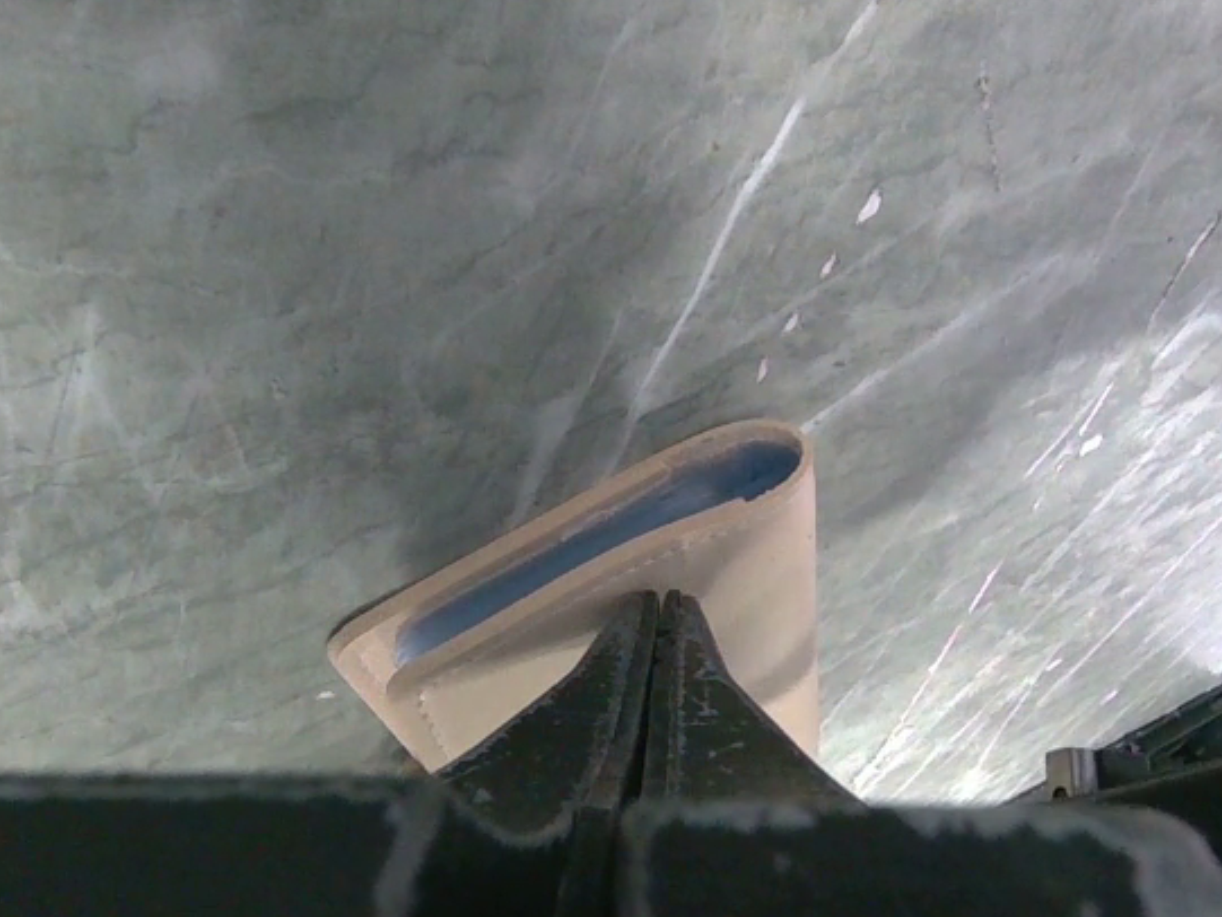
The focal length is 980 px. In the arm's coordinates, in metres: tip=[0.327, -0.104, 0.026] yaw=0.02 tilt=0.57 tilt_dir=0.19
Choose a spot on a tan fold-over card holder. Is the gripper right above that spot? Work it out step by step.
Tan fold-over card holder: at (694, 525)
Spot straight below the gripper: (600, 526)
Error right in the picture ≈ 0.007 m
Error up in the picture ≈ 0.013 m
Picture right, in the arm's axes = (cos(yaw), sin(yaw)) = (cos(0.02), sin(0.02)) = (1.000, 0.020)
Picture up, in the arm's axes = (-sin(yaw), cos(yaw)) = (-0.020, 1.000)
Move = error right · picture right + error up · picture up = 0.007 · (1.000, 0.020) + 0.013 · (-0.020, 1.000) = (0.007, 0.013) m
Goal = tip + move = (0.327, -0.104) + (0.007, 0.013) = (0.334, -0.091) m
Distance to move = √(0.007² + 0.013²) = 0.015 m
Lined up (within 0.02 m)? 0.015 < 0.02, so yes
